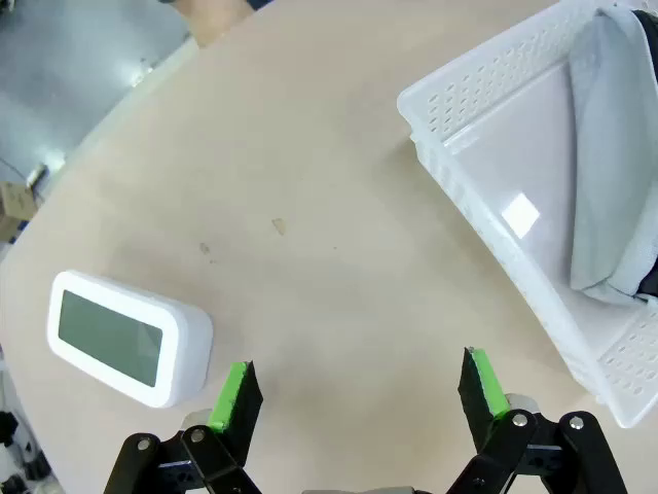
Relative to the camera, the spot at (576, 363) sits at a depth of 0.18 metres.
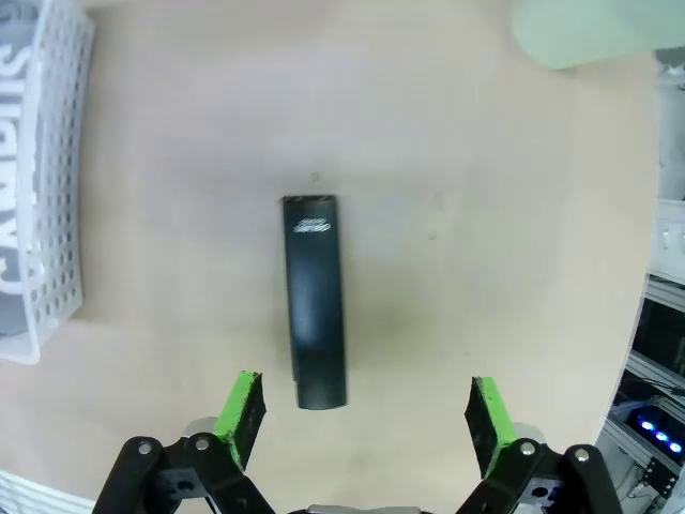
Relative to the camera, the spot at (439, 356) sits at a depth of 0.25 metres.
